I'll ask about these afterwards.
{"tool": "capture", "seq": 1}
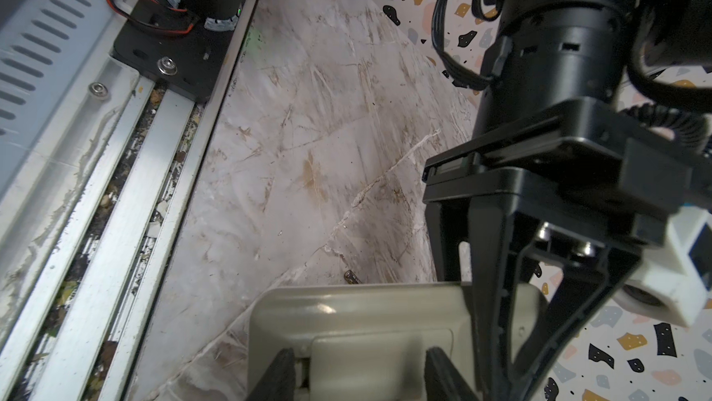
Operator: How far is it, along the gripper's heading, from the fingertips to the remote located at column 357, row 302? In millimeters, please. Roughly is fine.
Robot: ~17mm
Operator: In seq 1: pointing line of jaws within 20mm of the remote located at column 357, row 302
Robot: yes
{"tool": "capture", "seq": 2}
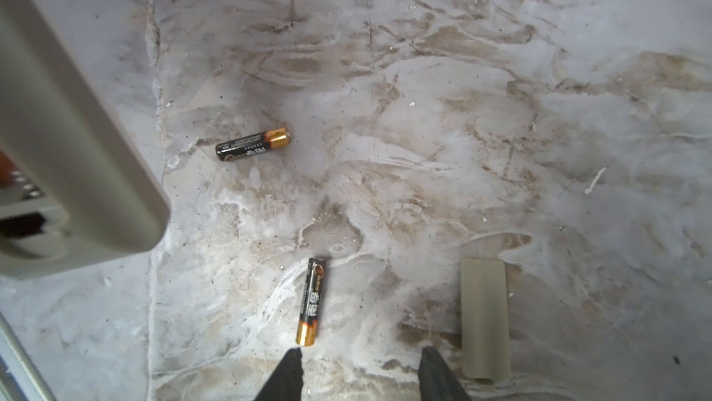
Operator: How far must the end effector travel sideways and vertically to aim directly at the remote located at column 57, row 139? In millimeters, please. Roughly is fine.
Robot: left: 66mm / up: 72mm
